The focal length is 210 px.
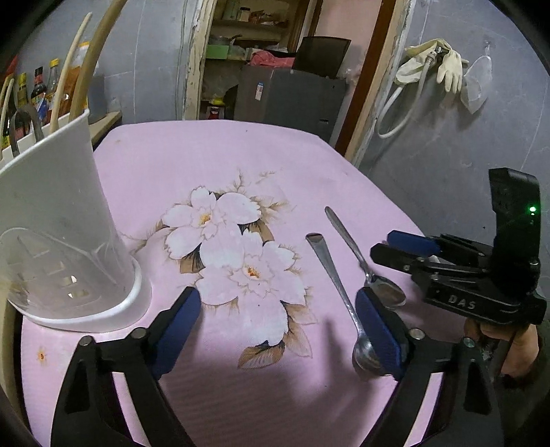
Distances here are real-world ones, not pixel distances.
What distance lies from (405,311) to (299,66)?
1.593 meters

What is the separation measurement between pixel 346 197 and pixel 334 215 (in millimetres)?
53

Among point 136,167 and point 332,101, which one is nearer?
point 136,167

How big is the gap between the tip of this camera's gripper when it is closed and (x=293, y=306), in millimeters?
34

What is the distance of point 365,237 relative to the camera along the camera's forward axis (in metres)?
0.229

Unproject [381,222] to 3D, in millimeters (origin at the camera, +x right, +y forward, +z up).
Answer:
(141, 256, 13)

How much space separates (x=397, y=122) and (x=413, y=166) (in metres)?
0.212

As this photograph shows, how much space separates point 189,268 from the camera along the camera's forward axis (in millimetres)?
156

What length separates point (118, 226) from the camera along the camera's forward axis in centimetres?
16.6

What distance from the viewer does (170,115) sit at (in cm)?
52.0

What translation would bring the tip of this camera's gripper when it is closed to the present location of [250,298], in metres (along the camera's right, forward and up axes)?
(-0.019, 0.018, -0.014)

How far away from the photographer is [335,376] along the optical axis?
0.389 feet

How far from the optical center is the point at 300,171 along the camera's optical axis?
0.305 meters

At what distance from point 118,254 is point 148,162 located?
0.204 meters

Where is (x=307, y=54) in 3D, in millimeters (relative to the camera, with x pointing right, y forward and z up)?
(214, 1059, 1224)

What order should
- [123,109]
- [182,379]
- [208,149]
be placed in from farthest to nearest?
[123,109], [208,149], [182,379]

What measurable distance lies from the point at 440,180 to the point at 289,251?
78.5 centimetres

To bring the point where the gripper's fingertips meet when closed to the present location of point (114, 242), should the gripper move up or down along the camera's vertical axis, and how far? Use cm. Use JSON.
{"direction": "up", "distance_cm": 2.9}

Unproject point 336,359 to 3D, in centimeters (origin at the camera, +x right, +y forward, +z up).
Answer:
(4.4, 12.9, -9.2)

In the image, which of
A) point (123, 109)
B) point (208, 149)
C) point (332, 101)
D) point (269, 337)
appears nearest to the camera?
point (269, 337)

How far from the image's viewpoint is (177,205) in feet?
0.658

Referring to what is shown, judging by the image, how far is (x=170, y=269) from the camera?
0.497 feet

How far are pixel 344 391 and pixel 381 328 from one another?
80 mm

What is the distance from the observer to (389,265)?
0.531 feet

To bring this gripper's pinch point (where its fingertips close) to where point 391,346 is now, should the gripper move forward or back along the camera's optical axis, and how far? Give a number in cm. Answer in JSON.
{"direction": "back", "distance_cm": 6.8}

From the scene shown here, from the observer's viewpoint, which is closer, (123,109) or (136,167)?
(136,167)
